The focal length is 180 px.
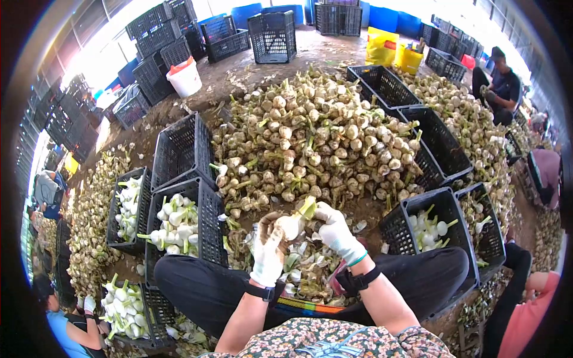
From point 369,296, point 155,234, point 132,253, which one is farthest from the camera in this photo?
point 132,253

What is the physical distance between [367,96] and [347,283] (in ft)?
3.209

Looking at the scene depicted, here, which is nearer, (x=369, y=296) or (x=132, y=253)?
(x=369, y=296)

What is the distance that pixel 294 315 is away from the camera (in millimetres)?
457

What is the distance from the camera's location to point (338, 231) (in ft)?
1.187

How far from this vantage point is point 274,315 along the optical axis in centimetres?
44.9

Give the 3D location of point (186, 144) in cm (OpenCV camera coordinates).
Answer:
(-69.0, -27.5, 100.7)

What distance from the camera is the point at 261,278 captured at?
338 millimetres

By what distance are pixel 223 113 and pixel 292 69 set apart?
24.23 inches

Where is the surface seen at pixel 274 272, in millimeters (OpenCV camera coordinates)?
(-42, 184, 366)

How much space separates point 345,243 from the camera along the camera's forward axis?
35.3 cm

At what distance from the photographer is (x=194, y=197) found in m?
0.738

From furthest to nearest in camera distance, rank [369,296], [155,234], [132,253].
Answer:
[132,253]
[155,234]
[369,296]

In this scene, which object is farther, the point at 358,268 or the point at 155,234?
the point at 155,234

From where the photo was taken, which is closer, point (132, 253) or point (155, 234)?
point (155, 234)

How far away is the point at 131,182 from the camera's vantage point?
29.17 inches

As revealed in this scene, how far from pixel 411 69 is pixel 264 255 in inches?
69.83

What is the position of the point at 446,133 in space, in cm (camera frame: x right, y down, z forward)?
(85.8, -30.1, 73.6)

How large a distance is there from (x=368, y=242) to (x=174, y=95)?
69.75 inches

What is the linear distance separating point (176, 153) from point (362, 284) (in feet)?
3.998

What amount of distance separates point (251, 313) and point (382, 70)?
1454 millimetres

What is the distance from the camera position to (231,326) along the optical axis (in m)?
0.279

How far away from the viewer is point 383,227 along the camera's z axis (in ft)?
2.271
